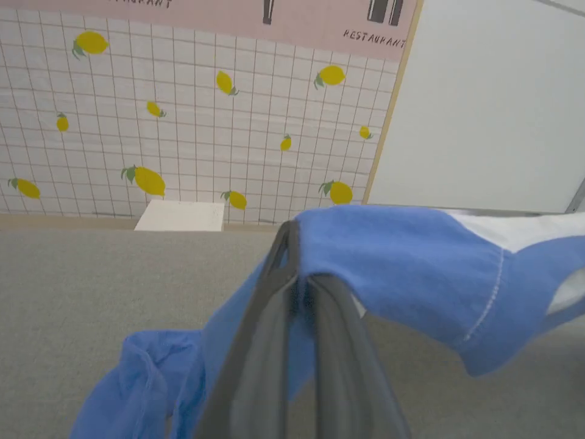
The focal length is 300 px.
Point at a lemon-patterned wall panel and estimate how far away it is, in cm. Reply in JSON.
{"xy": [145, 122], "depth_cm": 78.4}
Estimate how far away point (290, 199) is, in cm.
96.5
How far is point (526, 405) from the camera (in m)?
0.253
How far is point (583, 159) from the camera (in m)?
1.259
